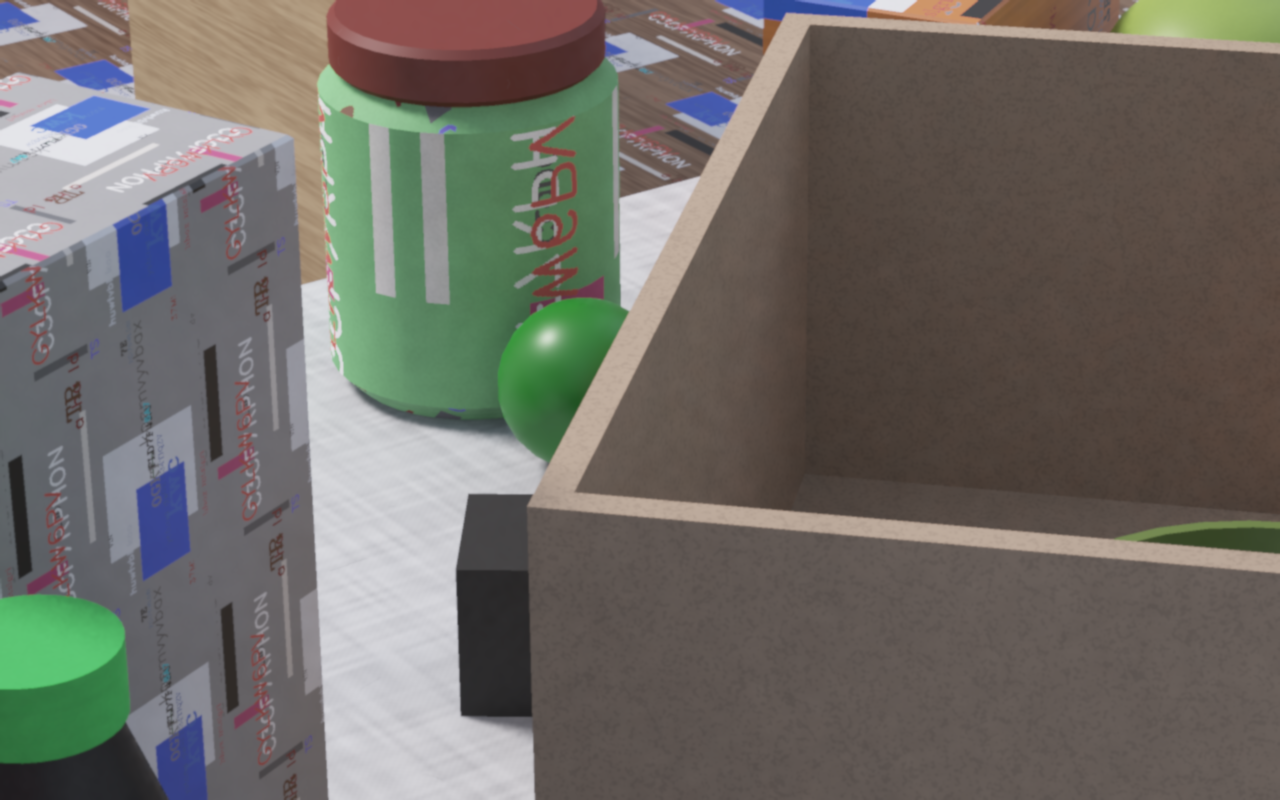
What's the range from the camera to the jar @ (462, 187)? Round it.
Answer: 91cm.
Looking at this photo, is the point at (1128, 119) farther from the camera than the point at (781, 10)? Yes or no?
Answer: No.
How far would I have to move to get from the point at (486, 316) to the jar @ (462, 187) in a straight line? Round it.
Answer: 4cm.
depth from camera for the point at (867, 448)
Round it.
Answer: 90cm.
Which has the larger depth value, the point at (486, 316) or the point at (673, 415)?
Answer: The point at (486, 316).
